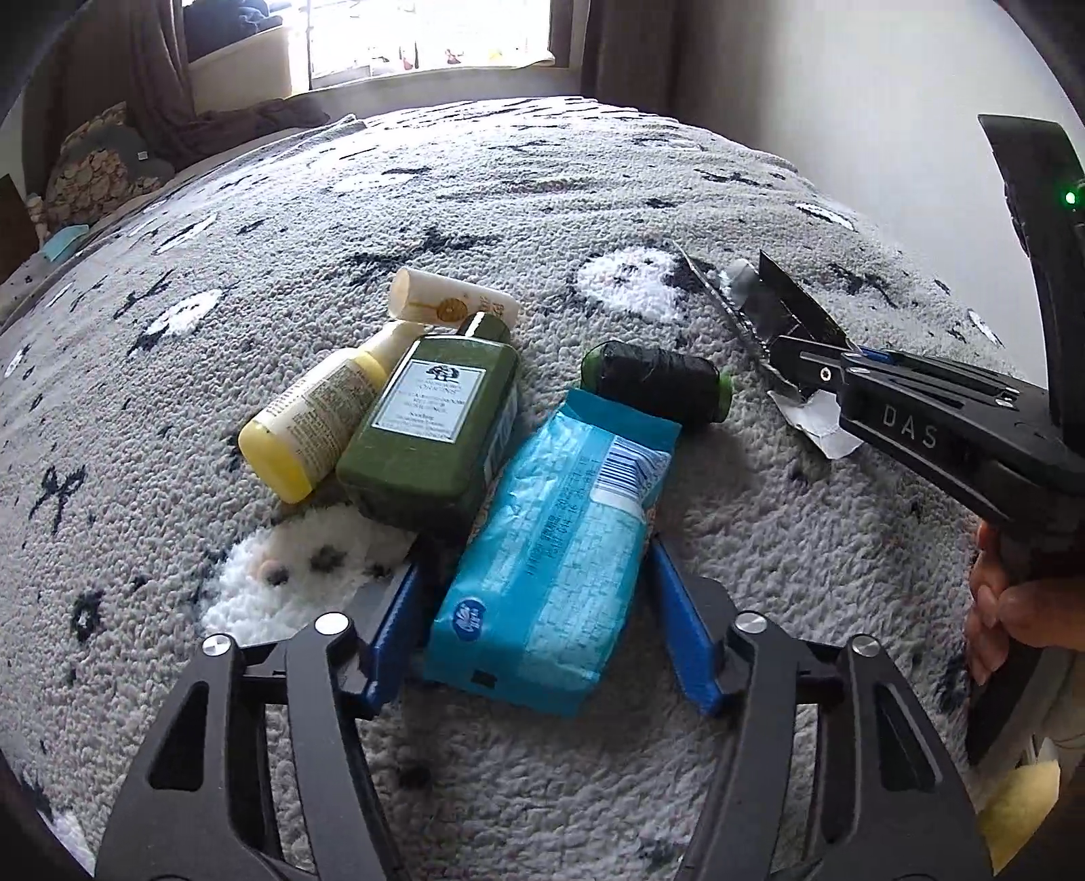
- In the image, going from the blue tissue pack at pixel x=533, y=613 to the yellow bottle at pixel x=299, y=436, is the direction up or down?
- Up
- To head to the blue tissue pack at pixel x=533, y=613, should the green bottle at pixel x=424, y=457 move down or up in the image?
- Down
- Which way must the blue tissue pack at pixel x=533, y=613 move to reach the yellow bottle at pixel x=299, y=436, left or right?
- Left
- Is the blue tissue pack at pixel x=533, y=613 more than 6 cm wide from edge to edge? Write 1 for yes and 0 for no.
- 0
